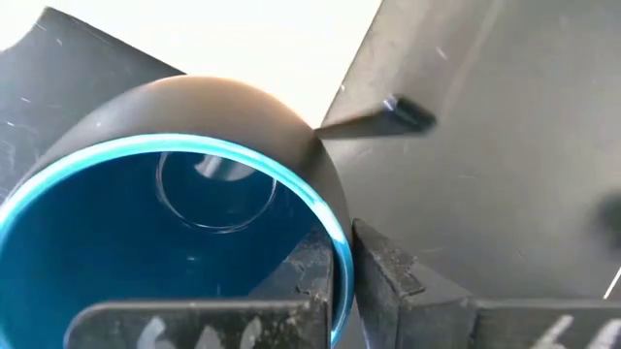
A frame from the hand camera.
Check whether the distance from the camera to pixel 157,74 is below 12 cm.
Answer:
nope
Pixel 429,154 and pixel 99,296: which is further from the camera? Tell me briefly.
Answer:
I'd go with pixel 429,154.
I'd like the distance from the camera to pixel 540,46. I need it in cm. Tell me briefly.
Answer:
25.9 cm, roughly.
